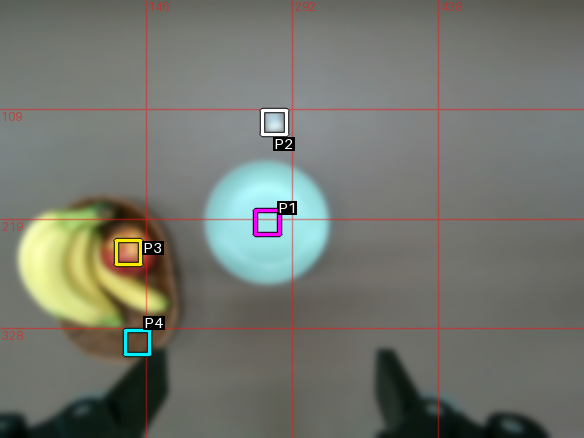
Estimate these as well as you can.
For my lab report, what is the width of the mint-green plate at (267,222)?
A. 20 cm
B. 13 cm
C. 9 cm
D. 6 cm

A

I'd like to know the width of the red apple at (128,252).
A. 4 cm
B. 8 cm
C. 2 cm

B

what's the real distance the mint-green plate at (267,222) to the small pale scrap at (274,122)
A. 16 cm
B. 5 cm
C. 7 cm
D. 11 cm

A

